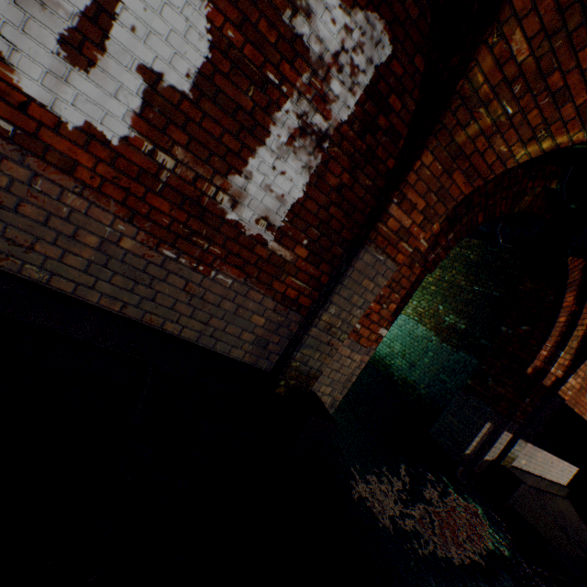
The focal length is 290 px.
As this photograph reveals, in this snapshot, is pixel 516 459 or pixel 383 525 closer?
pixel 383 525

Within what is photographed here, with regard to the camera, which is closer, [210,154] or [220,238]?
[210,154]

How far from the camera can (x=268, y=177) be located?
2.30m

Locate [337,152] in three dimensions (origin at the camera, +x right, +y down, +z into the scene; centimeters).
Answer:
(37, -117, 244)

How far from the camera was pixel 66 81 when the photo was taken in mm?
1707

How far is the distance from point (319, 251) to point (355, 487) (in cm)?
278

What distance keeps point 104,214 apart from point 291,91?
5.22ft

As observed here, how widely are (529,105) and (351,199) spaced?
4.88 ft

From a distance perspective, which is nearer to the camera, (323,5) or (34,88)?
(34,88)

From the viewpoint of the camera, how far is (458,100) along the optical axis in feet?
7.27

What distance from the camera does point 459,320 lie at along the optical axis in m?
6.81

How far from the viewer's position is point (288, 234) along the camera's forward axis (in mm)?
2518

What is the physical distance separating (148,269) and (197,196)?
66 cm

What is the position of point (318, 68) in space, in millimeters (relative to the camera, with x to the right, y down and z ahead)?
(187, -1668, 2174)

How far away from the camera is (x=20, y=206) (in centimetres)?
182

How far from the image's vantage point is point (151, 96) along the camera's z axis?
187 cm

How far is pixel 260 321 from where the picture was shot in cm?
270

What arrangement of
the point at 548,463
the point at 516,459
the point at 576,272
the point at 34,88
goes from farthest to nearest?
the point at 548,463
the point at 516,459
the point at 576,272
the point at 34,88

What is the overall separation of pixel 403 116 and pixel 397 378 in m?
6.39

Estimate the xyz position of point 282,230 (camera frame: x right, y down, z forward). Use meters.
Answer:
(-0.09, -0.53, 2.49)

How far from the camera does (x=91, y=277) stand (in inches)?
82.0

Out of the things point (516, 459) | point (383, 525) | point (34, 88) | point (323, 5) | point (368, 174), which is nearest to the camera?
point (34, 88)

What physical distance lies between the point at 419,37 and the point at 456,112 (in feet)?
2.36
